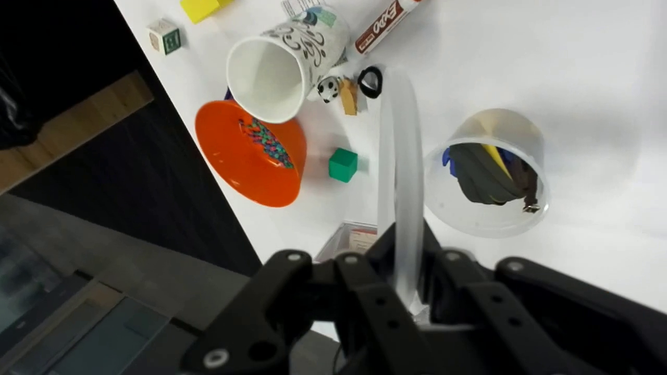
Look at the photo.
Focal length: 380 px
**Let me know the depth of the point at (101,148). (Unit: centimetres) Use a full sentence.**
In this image, the depth of the point at (101,148) is roughly 276.7 centimetres.

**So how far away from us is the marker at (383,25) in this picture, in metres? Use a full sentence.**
Measured from the camera, the marker at (383,25) is 0.368 metres away.

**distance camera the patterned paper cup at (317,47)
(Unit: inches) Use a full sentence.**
The patterned paper cup at (317,47) sits 13.9 inches from the camera.

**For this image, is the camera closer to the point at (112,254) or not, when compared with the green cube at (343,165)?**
no

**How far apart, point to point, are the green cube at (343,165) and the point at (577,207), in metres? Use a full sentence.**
The actual distance between the green cube at (343,165) and the point at (577,207) is close to 0.261 metres.

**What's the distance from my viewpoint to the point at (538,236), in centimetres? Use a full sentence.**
The point at (538,236) has a depth from the camera of 43.9 centimetres.

